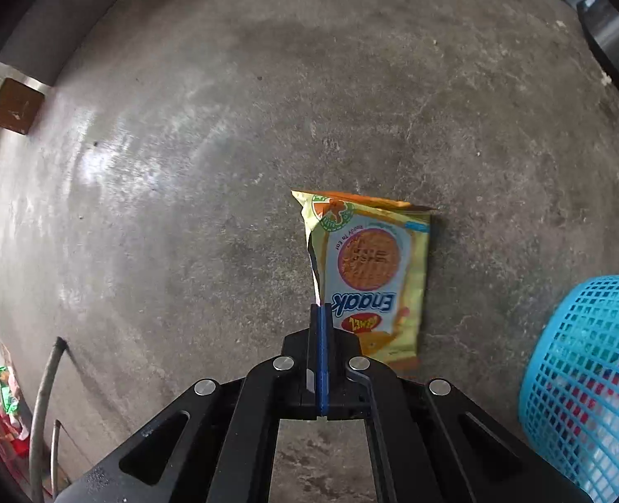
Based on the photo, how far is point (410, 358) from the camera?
0.16m

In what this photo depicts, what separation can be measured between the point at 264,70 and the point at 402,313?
22.7 centimetres

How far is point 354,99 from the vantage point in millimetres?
176

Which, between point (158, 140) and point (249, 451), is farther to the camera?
point (158, 140)

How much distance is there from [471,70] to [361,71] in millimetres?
111

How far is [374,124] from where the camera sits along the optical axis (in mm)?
174

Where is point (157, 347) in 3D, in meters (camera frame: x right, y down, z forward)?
(-0.144, 0.089, 0.198)

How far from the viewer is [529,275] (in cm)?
15.8

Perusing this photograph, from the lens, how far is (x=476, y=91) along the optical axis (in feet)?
0.53

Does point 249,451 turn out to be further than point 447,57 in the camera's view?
No

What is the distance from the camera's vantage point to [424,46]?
0.17 meters

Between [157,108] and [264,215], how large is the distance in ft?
0.56

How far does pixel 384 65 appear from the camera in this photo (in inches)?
6.76

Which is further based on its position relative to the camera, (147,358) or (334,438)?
(147,358)

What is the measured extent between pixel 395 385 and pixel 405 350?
0.11 metres

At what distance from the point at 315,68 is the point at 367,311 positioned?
7.75 inches

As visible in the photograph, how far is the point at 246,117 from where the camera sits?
0.19 meters

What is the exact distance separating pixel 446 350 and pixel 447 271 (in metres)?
0.06

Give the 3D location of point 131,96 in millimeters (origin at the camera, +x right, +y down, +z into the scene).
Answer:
(-212, -180, 204)

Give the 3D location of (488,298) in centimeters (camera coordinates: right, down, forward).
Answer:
(14.1, 3.7, 16.4)

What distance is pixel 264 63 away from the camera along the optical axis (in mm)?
184
